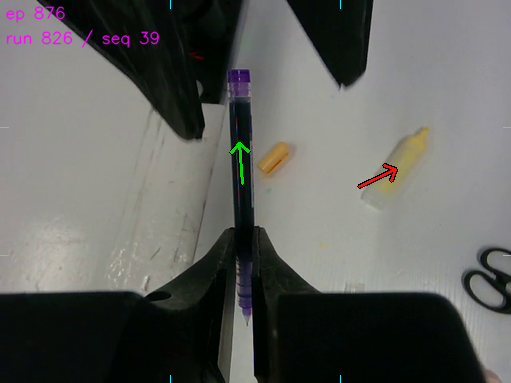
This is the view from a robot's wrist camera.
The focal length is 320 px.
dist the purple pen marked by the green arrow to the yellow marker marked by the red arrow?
246 millimetres
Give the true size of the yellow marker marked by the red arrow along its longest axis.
103 millimetres
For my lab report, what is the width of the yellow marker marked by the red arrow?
29 millimetres
